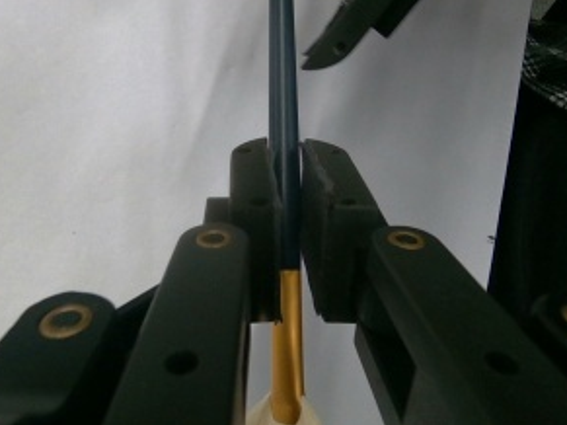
Question: camera to the point at (312, 324) distance pls
I need it in mm.
Answer: 156

Question: Can you estimate how far the point at (283, 277) is from the point at (102, 98)? I need it in mm.
Answer: 112

Question: checking depth order, the point at (415, 375) or the point at (497, 168) nearer the camera?
Answer: point at (415, 375)

Question: From this vantage point, how far off is the point at (283, 277)? I need it in mm.
Answer: 99

Question: Give me the depth of the point at (269, 338). I need it in mm.
Answer: 149

Question: Quick one: depth of the point at (102, 98)? I need it in mm.
Answer: 162

Question: depth from camera for the point at (76, 240)
I need it in mm.
Answer: 148

